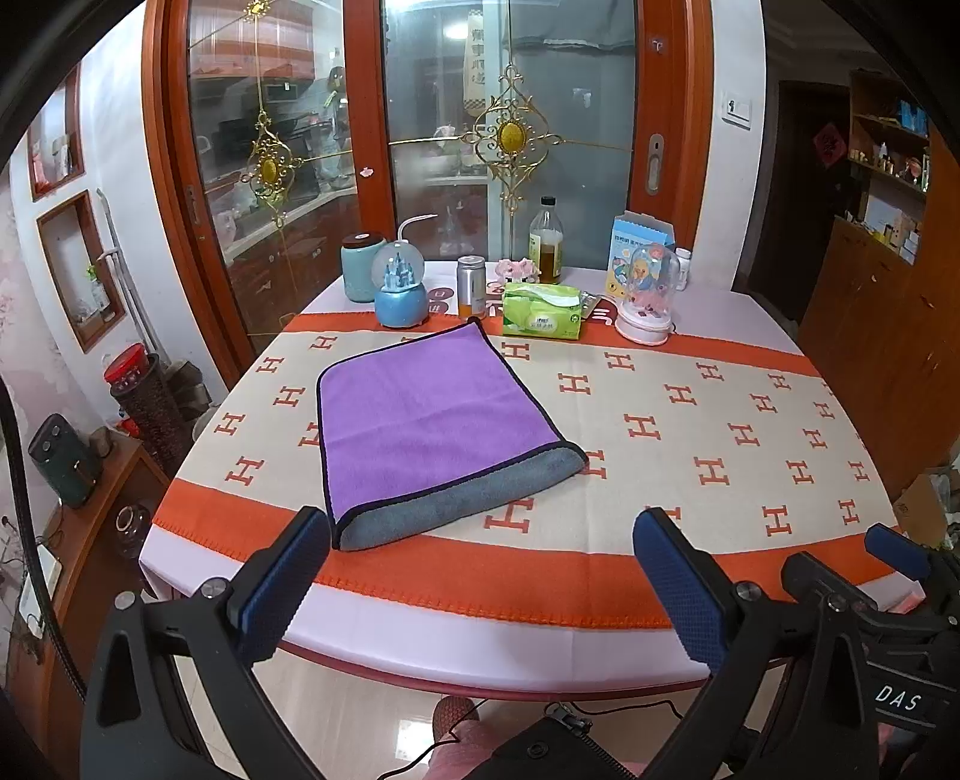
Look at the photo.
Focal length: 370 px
Compared with the purple towel near x=431, y=434, is the green tissue pack the object that calls for a wider grip from the robot hand?
Answer: no
If held right in front of the wrist camera, which would block less of the view, the purple towel near x=431, y=434 or the green tissue pack?
Answer: the green tissue pack
From the camera, which is not to the left of the other, the green tissue pack or the teal jar?
Answer: the green tissue pack
In the camera's view, should the gripper head right or left to get from the green tissue pack to the teal jar?
Answer: left
